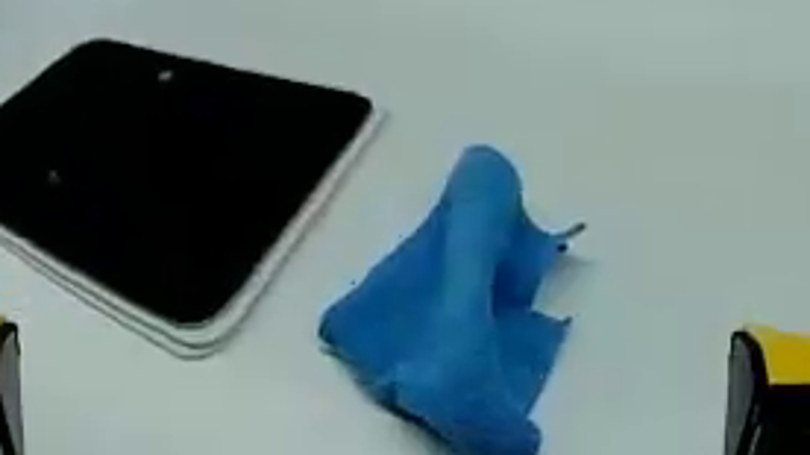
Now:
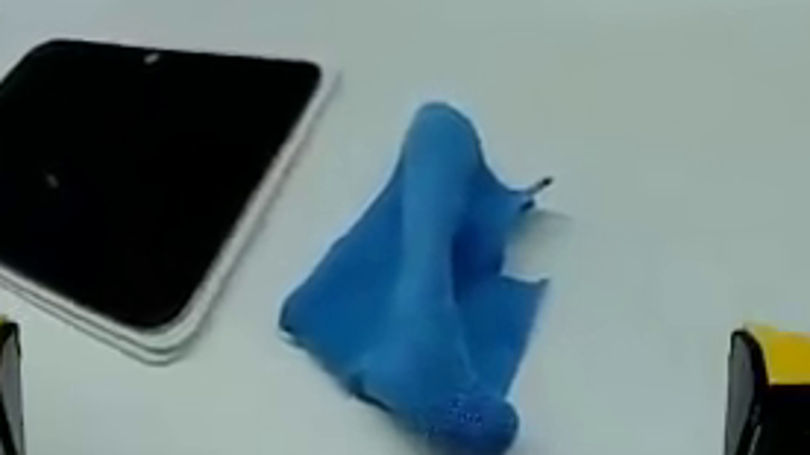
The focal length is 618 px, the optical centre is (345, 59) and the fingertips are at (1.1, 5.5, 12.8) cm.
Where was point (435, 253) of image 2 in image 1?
[475, 281]
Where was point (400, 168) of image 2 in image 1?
[444, 202]
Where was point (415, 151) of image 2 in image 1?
[460, 187]
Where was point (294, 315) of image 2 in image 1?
[333, 326]
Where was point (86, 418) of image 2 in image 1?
[113, 406]
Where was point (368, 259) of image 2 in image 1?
[408, 282]
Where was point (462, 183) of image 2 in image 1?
[504, 221]
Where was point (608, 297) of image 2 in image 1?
[627, 337]
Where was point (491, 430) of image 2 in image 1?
[515, 445]
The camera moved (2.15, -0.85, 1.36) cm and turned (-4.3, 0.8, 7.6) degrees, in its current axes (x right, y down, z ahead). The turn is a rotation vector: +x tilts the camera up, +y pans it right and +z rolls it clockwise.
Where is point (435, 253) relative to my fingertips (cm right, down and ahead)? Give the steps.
Same point in image 1: (475, 281)
Lens distortion: too large to triangulate
Depth by eye ≈ 18.2 cm
Right of the camera ≈ 2.8 cm
Down from the camera ≈ 6.0 cm
Offset = (right, down, depth) - fingertips = (2.8, 6.0, 18.2) - (1.1, 5.5, 12.8) = (1.7, 0.5, 5.4) cm
Would closing now pinch that exact spot? no
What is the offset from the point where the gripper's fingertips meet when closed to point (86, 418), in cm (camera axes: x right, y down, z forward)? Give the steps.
Same point in image 1: (113, 406)
Lens distortion: too large to triangulate
Depth by eye ≈ 18.2 cm
Right of the camera ≈ -9.4 cm
Down from the camera ≈ 13.0 cm
Offset = (right, down, depth) - fingertips = (-9.4, 13.0, 18.2) - (1.1, 5.5, 12.8) = (-10.5, 7.5, 5.4) cm
Would closing now pinch that exact spot? no
